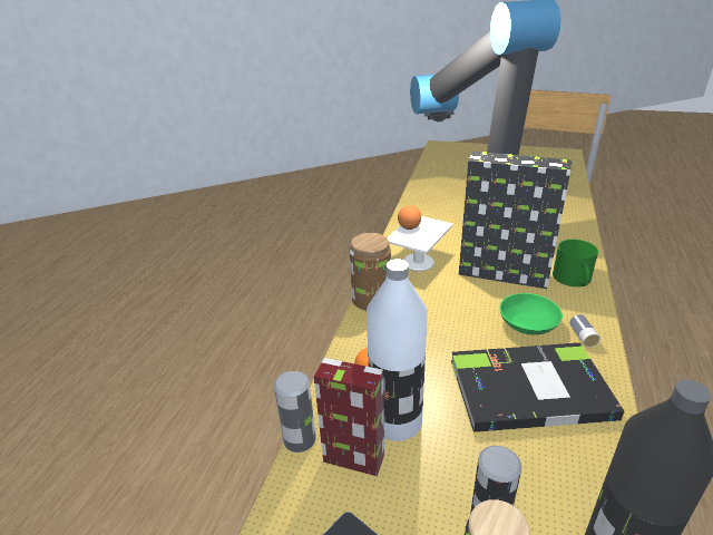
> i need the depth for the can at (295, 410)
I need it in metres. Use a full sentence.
The depth of the can at (295, 410) is 0.771 m.
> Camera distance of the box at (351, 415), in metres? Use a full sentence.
The camera is separated from the box at (351, 415) by 0.728 m.
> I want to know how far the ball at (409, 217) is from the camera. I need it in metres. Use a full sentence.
Along the camera's viewing axis, the ball at (409, 217) is 1.203 m out.
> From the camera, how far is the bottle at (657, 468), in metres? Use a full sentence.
The image puts the bottle at (657, 468) at a depth of 0.516 m.
